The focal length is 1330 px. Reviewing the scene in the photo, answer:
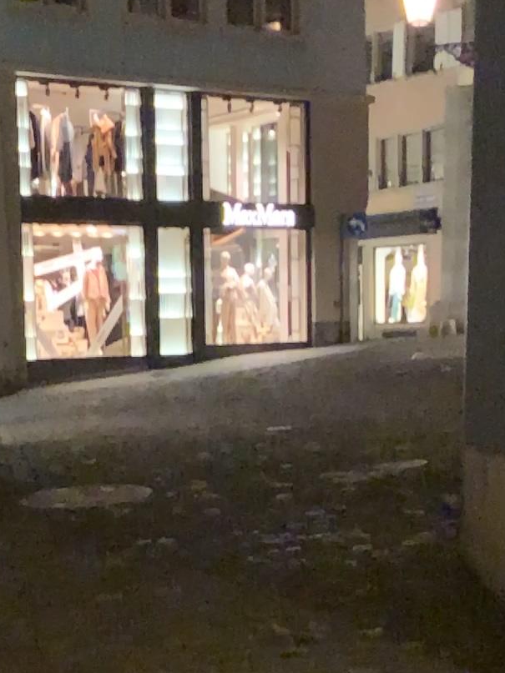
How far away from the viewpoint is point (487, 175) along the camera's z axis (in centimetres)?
472

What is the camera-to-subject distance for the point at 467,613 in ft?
14.8

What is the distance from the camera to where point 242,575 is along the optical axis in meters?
4.94

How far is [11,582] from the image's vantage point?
486 cm
